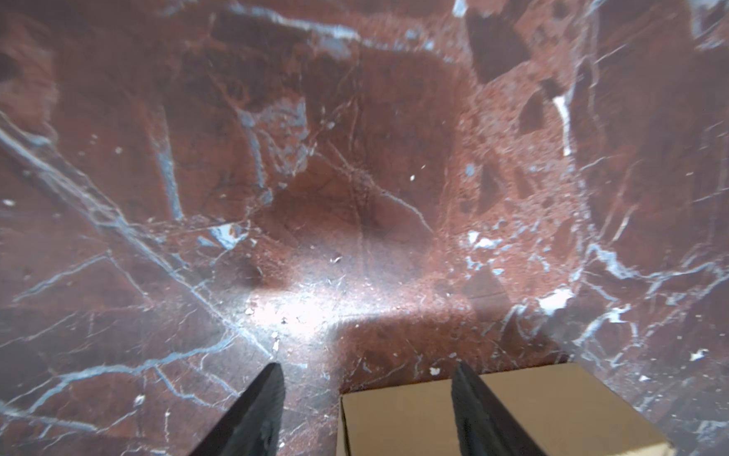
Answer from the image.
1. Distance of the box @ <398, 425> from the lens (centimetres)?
The depth is 13.2 cm.
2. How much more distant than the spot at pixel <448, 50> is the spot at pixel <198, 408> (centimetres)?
I'd say 2.3 cm.
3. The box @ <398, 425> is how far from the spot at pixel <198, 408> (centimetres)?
9.1 cm or so.
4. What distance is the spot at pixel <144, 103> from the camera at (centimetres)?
The camera is 9.2 cm from the spot at pixel <144, 103>.
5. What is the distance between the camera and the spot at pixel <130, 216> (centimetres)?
The camera is 10.1 cm from the spot at pixel <130, 216>.
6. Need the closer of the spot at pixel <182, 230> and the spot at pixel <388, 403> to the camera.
That would be the spot at pixel <182, 230>.
